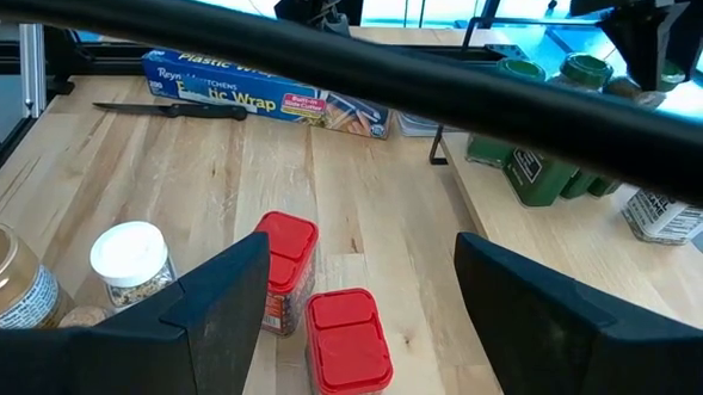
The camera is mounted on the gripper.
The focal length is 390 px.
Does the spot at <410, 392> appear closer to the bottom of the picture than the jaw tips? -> yes
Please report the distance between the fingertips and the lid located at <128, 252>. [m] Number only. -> 0.199
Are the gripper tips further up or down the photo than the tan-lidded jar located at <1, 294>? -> up
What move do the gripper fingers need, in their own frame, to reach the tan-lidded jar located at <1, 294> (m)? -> left: 0.210; down: 0.090; forward: 0.098
